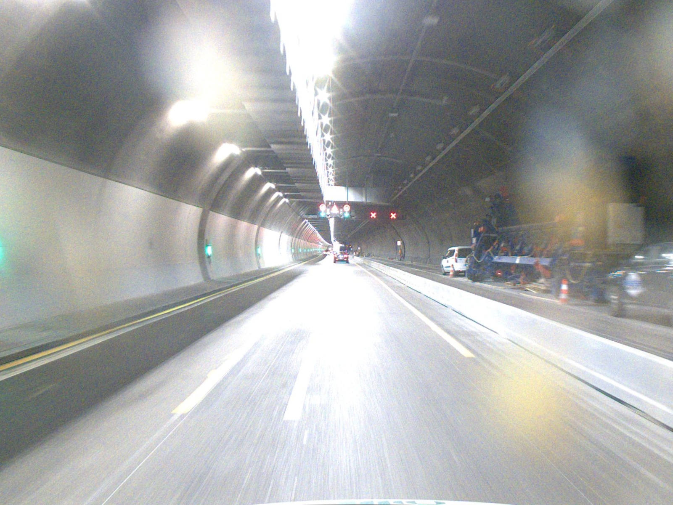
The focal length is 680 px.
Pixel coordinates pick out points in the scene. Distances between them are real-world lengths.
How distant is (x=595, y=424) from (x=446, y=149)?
33.7m

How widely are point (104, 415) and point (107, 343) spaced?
16.0ft

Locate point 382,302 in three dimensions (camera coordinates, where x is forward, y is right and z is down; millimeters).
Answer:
(20234, 1375, 1434)

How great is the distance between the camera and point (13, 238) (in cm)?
1272

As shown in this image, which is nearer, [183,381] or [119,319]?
[183,381]

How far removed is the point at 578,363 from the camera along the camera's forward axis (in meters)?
8.42

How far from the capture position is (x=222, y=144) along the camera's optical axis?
25269mm

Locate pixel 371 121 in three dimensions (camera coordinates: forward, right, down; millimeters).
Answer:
(36404, 1880, -6699)

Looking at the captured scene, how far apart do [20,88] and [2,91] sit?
45cm

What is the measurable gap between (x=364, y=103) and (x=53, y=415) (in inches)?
1050

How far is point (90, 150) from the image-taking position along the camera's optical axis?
15370 millimetres

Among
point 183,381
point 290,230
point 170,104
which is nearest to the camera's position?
point 183,381

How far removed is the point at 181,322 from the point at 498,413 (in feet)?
29.8

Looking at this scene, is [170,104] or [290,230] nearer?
[170,104]

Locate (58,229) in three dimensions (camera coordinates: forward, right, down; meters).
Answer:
(14.66, -5.93, -0.46)

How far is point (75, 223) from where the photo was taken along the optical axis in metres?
15.6

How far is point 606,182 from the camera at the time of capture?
2302 centimetres

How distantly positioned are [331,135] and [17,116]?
27.3 m

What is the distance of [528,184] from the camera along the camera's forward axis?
1337 inches

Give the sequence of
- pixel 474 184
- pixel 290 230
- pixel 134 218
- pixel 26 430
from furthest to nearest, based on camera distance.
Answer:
pixel 290 230, pixel 474 184, pixel 134 218, pixel 26 430

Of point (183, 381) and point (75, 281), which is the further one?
point (75, 281)

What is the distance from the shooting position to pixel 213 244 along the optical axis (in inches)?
1284

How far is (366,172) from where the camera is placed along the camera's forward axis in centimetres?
6050
